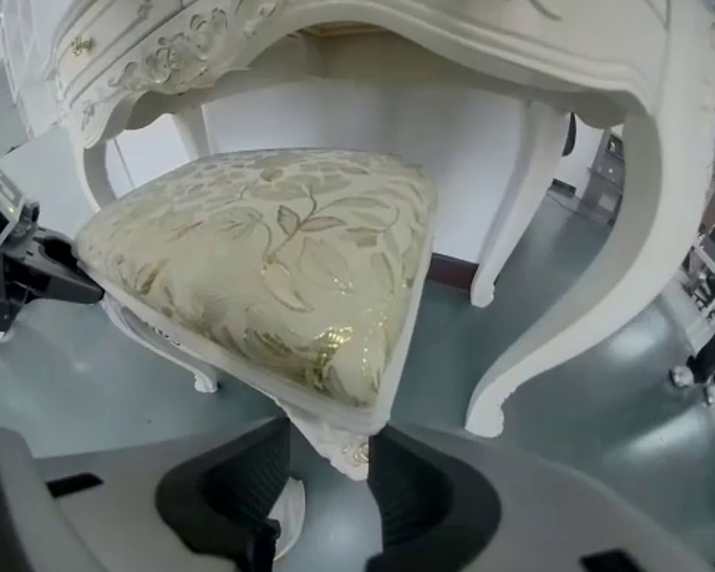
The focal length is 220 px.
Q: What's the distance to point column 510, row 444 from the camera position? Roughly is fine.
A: 37 centimeters.
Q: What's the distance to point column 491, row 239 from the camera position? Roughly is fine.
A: 57 centimeters.
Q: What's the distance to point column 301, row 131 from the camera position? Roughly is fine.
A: 55 centimeters.
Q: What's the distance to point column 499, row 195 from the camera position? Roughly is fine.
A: 52 centimeters.
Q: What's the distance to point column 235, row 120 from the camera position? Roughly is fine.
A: 54 centimeters.
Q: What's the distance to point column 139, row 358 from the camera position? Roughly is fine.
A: 43 centimeters.
